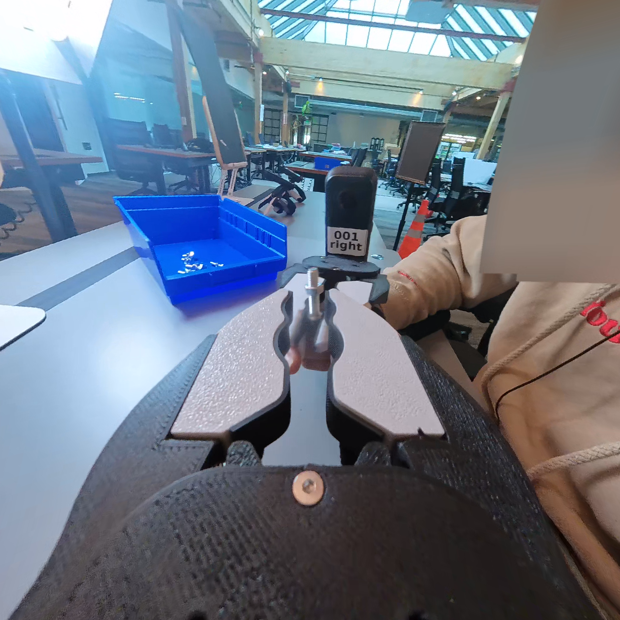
Question: How far is the point at (x=483, y=164) from where the picture was taken? [mm]
Answer: Close to 3967 mm.

Question: Tell which is farther away: the point at (x=148, y=445) or the blue bin at (x=255, y=231).
Answer: Farther: the blue bin at (x=255, y=231)

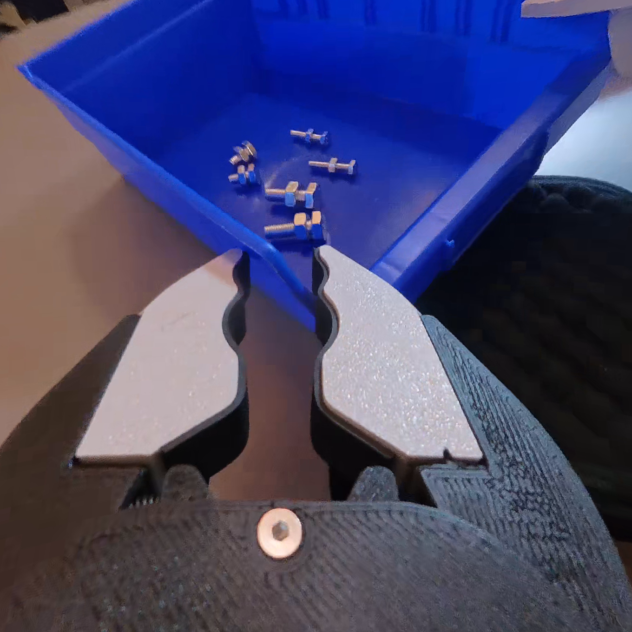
Question: How far is the blue bin at (x=149, y=101) from where the picture was taken? [mm]
Answer: Close to 281 mm.

Question: Tell which is farther away: the point at (x=529, y=227) or the point at (x=515, y=167).
Answer: Farther: the point at (x=529, y=227)

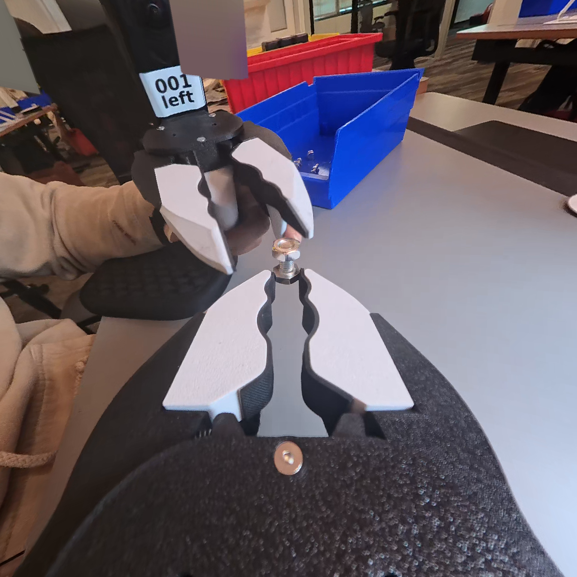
Question: How far is the grey table at (x=437, y=249) from where the picture was taken? [mm]
Answer: Close to 262 mm.

Question: Tell which is farther away: the blue bin at (x=371, y=146) or the red bin at (x=312, y=59).
Answer: Farther: the red bin

